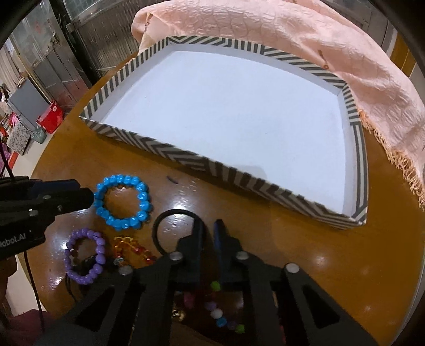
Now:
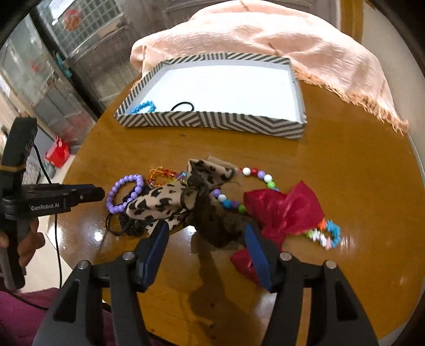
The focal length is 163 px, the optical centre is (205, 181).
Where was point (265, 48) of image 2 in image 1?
[314, 55]
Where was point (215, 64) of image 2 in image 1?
[243, 57]
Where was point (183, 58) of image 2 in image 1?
[200, 38]
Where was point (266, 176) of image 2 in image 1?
hidden
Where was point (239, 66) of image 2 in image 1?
[276, 69]
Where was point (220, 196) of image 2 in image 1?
[214, 311]
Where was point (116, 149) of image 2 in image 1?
[80, 167]
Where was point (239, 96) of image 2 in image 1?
[275, 124]
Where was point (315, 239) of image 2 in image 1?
out of view
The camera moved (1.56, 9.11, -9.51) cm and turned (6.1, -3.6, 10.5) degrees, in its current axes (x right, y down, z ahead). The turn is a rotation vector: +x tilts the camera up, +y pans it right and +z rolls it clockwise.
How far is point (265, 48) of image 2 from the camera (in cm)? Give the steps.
In image 1: (314, 55)
Lens distortion: too large to triangulate
Depth by eye ≈ 28.6 cm
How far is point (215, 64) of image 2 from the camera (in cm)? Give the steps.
In image 1: (243, 57)
Lens distortion: too large to triangulate
Depth by eye ≈ 32.5 cm
